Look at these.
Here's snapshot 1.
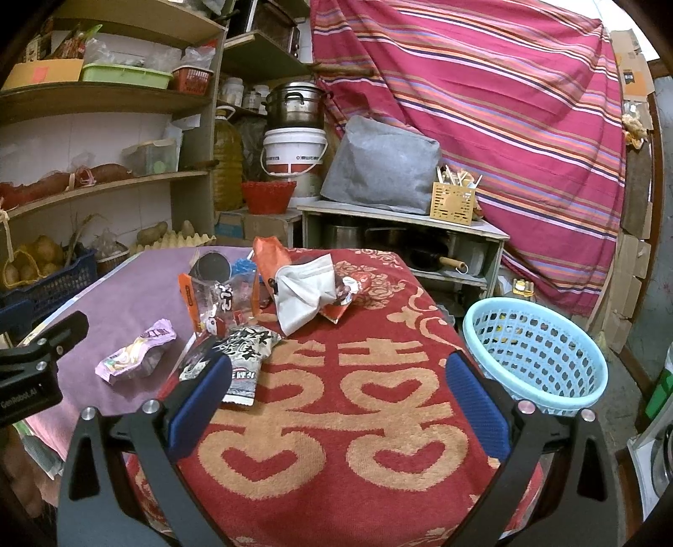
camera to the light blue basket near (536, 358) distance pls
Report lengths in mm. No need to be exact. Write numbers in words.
three hundred fifty-five millimetres

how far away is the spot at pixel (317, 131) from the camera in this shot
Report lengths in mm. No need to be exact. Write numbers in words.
one thousand forty-five millimetres

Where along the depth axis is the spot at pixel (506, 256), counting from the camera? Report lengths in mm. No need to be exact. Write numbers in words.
one thousand one hundred thirty-four millimetres

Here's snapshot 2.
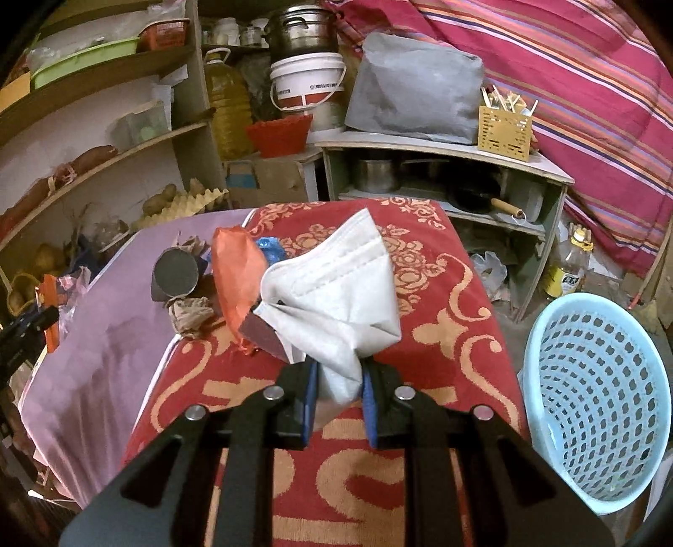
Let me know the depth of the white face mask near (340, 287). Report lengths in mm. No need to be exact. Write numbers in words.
one hundred twenty millimetres

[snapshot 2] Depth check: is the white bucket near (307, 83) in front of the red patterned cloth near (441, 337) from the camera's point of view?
no

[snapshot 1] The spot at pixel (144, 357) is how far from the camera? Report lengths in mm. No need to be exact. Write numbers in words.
two hundred five millimetres

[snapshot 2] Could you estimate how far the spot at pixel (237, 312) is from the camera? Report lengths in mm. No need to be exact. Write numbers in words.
two hundred forty-eight millimetres

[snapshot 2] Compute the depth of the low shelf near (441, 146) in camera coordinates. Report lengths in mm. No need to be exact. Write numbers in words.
six hundred six millimetres

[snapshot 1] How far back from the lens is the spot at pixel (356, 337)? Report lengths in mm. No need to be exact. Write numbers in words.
three hundred twelve millimetres

